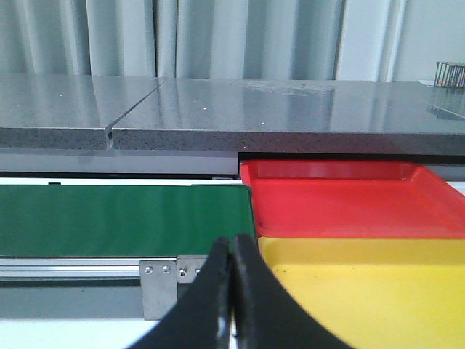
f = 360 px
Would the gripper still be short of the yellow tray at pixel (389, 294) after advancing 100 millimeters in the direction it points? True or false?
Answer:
True.
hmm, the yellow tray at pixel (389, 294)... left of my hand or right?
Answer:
right
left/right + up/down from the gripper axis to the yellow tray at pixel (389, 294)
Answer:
Right: 163 millimeters; down: 188 millimeters.
